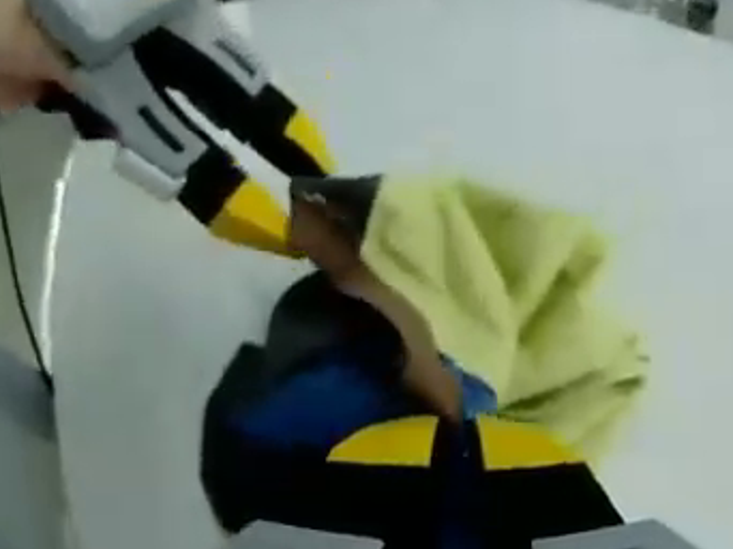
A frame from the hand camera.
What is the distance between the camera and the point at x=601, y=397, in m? ~0.180 m
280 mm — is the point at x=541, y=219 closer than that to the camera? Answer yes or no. yes
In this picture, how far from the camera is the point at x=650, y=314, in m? ~0.228 m
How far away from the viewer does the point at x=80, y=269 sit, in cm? ~33.3 cm
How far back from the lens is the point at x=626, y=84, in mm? ~485 mm
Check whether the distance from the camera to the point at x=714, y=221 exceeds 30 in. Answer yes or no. no
